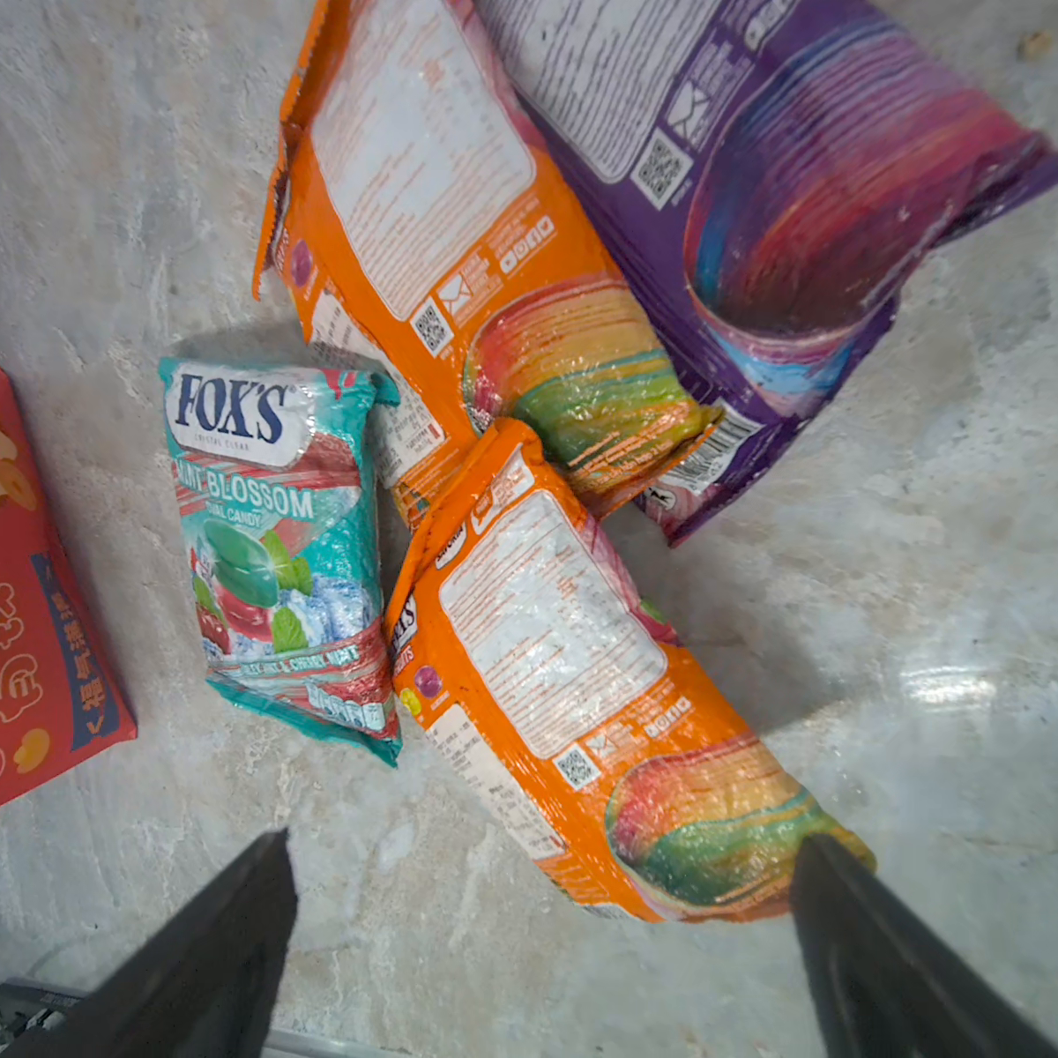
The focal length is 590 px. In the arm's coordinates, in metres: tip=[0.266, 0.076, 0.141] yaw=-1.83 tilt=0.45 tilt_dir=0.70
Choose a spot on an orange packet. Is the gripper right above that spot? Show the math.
Orange packet: pixel (575, 714)
Going straight down, the gripper lands at: (639, 665)
Gap right in the image: about -0.019 m
Gap up in the image: about -0.017 m
Image right, in the arm's axes = (cos(yaw), sin(yaw)) = (cos(-1.83), sin(-1.83)) = (-0.256, -0.967)
Image up, in the arm's axes = (-sin(yaw), cos(yaw)) = (0.967, -0.256)
Move = gap right * image right + gap up * image up = -0.019 * (-0.256, -0.967) + (-0.017) * (0.967, -0.256) = (-0.012, 0.023) m
Target = tip + move = (0.266, 0.076) + (-0.012, 0.023) = (0.254, 0.099) m
Length of the move = sqrt((-0.012)^2 + 0.023^2) = 0.026 m
Lined up (within 0.02 m)? 0.026 >= 0.02, so no
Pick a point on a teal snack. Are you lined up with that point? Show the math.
Teal snack: pixel (275, 482)
Going straight down, the gripper lands at: (639, 665)
Gap right in the image: about -0.135 m
Gap up in the image: about 0.040 m
Image right, in the arm's axes = (cos(yaw), sin(yaw)) = (cos(-1.83), sin(-1.83)) = (-0.256, -0.967)
Image up, in the arm's axes = (-sin(yaw), cos(yaw)) = (0.967, -0.256)
Move = gap right * image right + gap up * image up = -0.135 * (-0.256, -0.967) + 0.040 * (0.967, -0.256) = (0.073, 0.120) m
Target = tip + move = (0.266, 0.076) + (0.073, 0.120) = (0.339, 0.196) m
Length of the move = sqrt(0.073^2 + 0.120^2) = 0.140 m
Lined up (within 0.02 m)? 0.140 >= 0.02, so no
